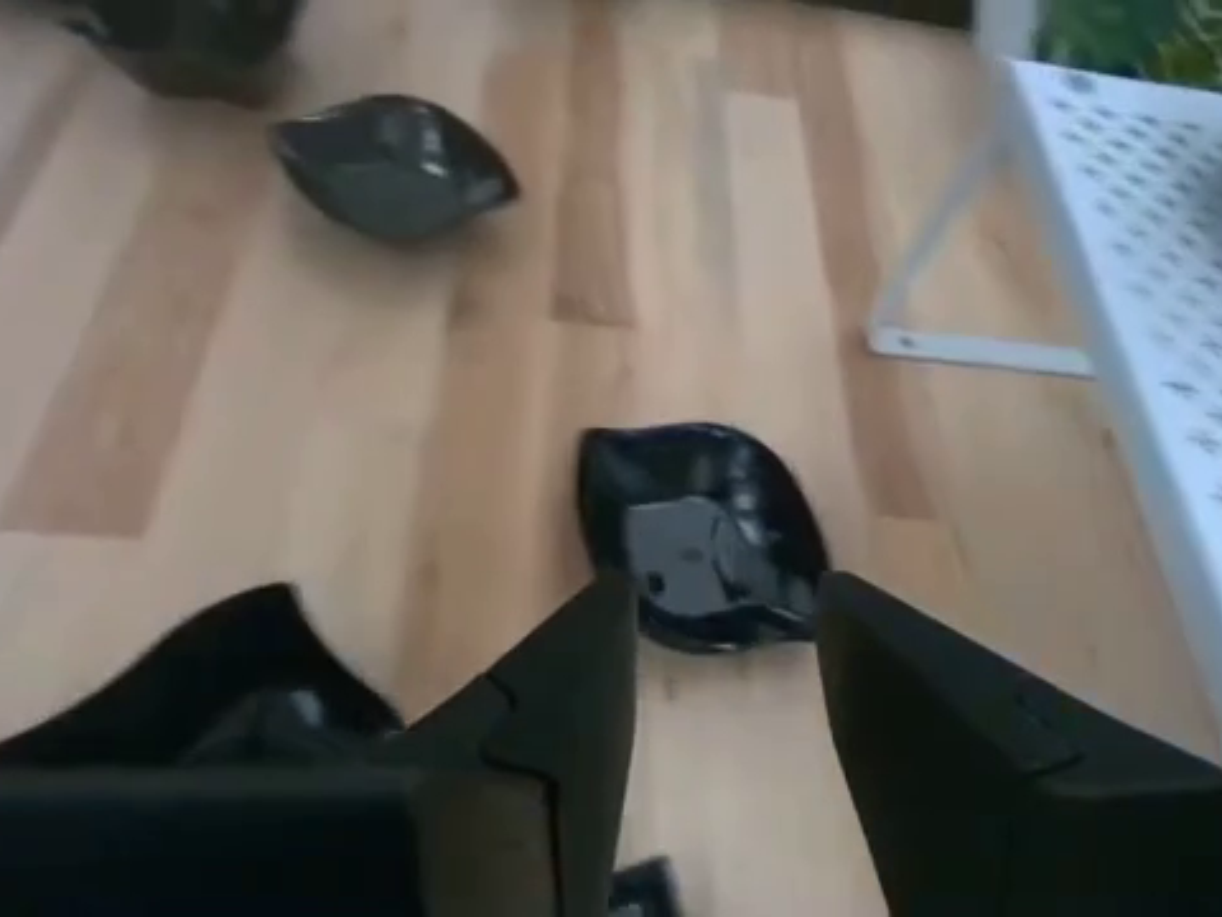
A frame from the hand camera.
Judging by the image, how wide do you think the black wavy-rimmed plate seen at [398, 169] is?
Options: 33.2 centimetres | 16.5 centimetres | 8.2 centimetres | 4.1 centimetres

8.2 centimetres

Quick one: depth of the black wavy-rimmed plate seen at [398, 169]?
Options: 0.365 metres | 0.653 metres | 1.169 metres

0.365 metres

